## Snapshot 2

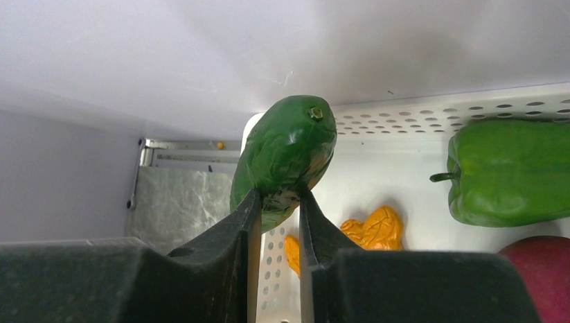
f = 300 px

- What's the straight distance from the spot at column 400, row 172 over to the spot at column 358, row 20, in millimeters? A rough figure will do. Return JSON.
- {"value_mm": 186}
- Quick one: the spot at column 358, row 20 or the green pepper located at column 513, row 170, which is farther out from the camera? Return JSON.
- {"value": "green pepper located at column 513, row 170"}
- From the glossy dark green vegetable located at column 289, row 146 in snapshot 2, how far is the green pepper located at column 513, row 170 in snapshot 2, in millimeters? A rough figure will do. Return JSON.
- {"value_mm": 147}
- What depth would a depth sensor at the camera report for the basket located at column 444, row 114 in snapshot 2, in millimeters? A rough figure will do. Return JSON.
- {"value_mm": 201}
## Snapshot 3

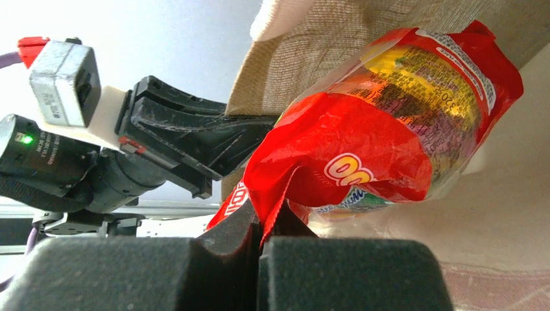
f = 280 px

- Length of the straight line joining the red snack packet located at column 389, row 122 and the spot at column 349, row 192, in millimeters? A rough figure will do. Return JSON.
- {"value_mm": 30}
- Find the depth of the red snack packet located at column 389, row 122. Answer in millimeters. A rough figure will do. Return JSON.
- {"value_mm": 105}
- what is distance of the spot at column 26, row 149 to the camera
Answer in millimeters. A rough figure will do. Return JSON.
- {"value_mm": 206}
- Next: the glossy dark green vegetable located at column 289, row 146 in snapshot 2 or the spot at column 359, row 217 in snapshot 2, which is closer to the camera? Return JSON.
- {"value": "glossy dark green vegetable located at column 289, row 146 in snapshot 2"}
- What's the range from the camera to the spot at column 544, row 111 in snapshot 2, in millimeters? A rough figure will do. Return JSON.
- {"value_mm": 170}
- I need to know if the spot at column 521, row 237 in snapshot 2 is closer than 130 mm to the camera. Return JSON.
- {"value": false}
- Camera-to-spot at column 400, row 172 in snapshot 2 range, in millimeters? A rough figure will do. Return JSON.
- {"value_mm": 276}
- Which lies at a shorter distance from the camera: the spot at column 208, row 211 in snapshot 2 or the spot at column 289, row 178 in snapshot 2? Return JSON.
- {"value": "spot at column 289, row 178 in snapshot 2"}
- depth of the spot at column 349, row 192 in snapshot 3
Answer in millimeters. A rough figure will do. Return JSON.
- {"value_mm": 108}
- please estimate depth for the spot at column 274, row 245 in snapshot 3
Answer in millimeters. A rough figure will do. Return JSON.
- {"value_mm": 33}
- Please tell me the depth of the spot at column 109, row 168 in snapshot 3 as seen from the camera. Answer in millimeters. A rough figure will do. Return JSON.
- {"value_mm": 247}
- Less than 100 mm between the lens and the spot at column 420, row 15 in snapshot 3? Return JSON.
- {"value": false}
